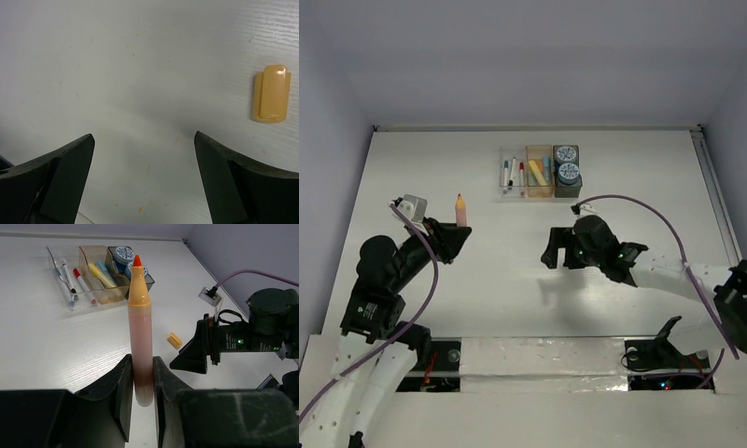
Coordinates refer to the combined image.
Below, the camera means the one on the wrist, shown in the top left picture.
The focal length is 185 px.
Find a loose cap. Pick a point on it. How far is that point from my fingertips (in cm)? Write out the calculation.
Where the fingertips would meet: at (143, 137), depth ≈ 14.9 cm
Loose cap: at (271, 93), depth ≈ 14.3 cm
Ahead = object depth - fingertip depth = 14.3 - 14.9 = -0.6 cm
Right of the fingertips ≈ 10.0 cm
Down from the fingertips ≈ -3.5 cm
Distance = √(ahead² + right² + down²) = √((-0.6)² + 10.0² + (-3.5)²) = 10.6 cm
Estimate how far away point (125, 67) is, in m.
0.212
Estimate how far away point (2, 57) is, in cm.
31.2
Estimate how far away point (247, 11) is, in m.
0.155
